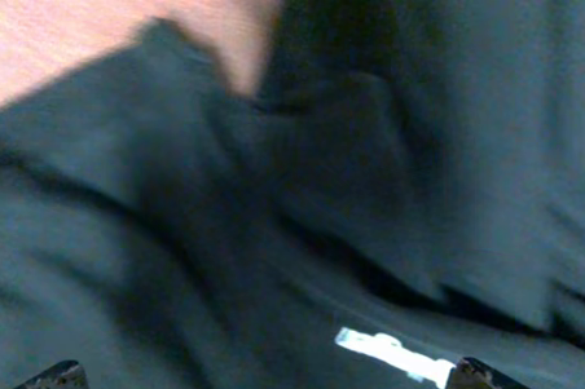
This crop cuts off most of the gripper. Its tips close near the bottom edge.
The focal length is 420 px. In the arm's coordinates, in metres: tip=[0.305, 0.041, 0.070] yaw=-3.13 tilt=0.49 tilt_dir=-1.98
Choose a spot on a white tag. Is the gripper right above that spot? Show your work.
White tag: pixel (379, 346)
Spot straight below the gripper: (226, 311)
Offset right in the image ≈ 0.068 m
Offset up in the image ≈ -0.018 m
Image right, in the arm's axes = (cos(yaw), sin(yaw)) = (cos(-3.13), sin(-3.13)) = (-1.000, -0.012)
Image up, in the arm's axes = (-sin(yaw), cos(yaw)) = (0.012, -1.000)
Move = offset right · image right + offset up · image up = 0.068 · (-1.000, -0.012) + (-0.018) · (0.012, -1.000) = (-0.068, 0.017) m
New position = tip + move = (0.305, 0.041) + (-0.068, 0.017) = (0.237, 0.058) m
Length of the move = √((-0.068)² + 0.017²) = 0.070 m
Lined up (within 0.02 m)? 0.070 ≥ 0.02, so no
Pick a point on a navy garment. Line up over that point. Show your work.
Navy garment: pixel (150, 228)
Spot straight below the gripper: (226, 311)
Offset right in the image ≈ -0.031 m
Offset up in the image ≈ 0.034 m
Image right, in the arm's axes = (cos(yaw), sin(yaw)) = (cos(-3.13), sin(-3.13)) = (-1.000, -0.012)
Image up, in the arm's axes = (-sin(yaw), cos(yaw)) = (0.012, -1.000)
Move = offset right · image right + offset up · image up = -0.031 · (-1.000, -0.012) + 0.034 · (0.012, -1.000) = (0.031, -0.034) m
New position = tip + move = (0.305, 0.041) + (0.031, -0.034) = (0.336, 0.007) m
Length of the move = √(0.031² + (-0.034)²) = 0.046 m
Lined up already (within 0.02 m)? 0.046 ≥ 0.02, so no
